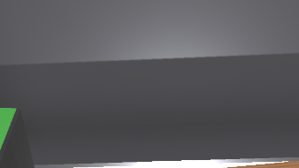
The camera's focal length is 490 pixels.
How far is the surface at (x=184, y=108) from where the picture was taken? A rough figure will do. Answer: 34 cm
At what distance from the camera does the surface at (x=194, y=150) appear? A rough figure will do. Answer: 33 cm
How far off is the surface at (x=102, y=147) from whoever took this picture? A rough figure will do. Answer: 34 cm
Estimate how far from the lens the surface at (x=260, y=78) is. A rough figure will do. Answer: 32 cm
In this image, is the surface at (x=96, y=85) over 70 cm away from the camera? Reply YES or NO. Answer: NO
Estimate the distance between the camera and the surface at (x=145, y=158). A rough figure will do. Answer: 33 cm
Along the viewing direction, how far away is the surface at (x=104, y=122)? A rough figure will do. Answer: 36 cm
